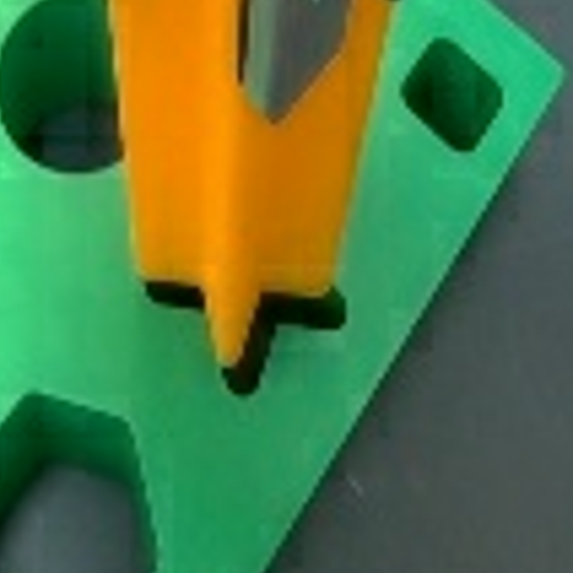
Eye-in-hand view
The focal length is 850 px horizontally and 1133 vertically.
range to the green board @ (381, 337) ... 24.2 cm.
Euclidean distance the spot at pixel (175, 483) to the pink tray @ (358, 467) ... Pink tray not found.
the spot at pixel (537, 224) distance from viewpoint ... 32.1 cm.
